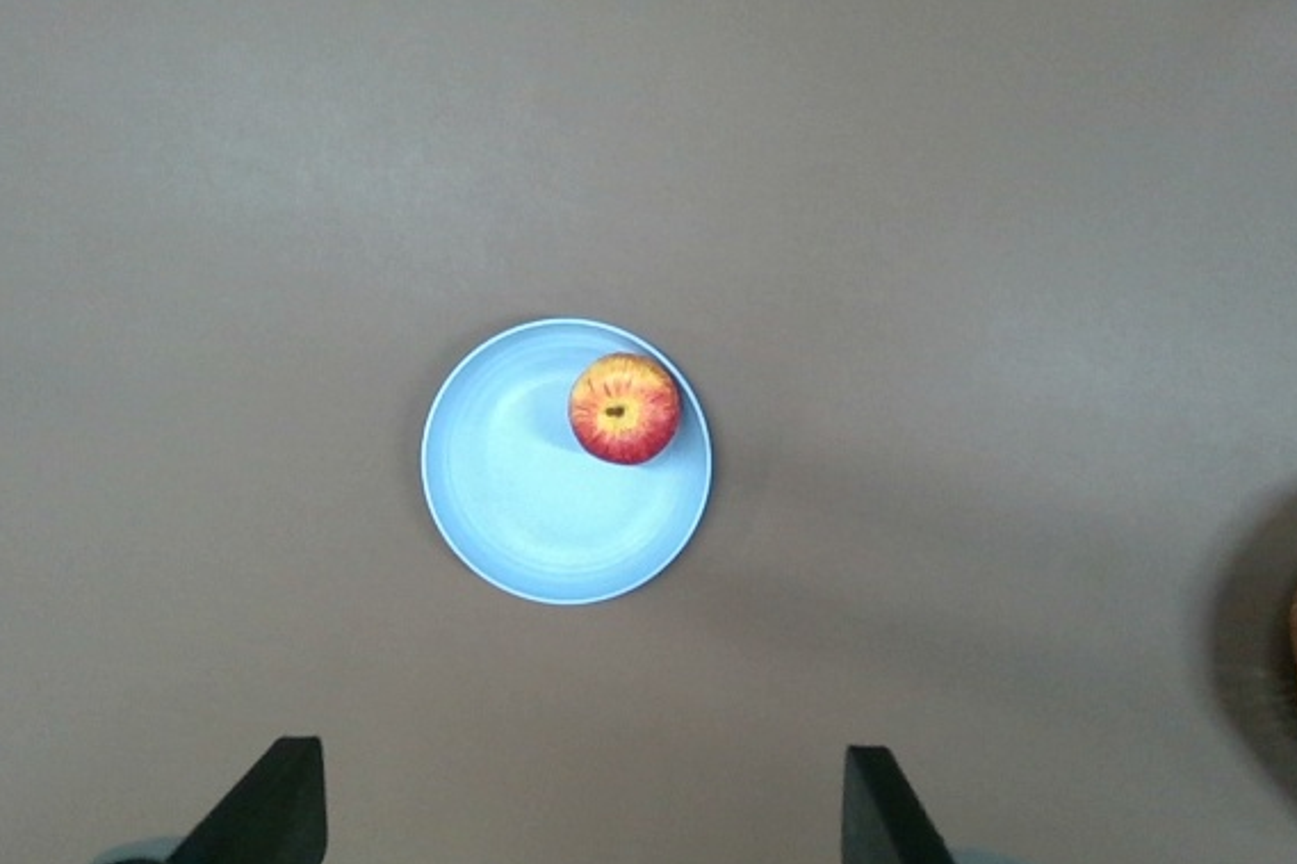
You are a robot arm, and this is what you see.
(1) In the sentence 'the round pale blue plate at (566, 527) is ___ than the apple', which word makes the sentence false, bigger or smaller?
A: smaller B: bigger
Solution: A
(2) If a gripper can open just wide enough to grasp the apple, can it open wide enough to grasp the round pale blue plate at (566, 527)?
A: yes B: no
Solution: B
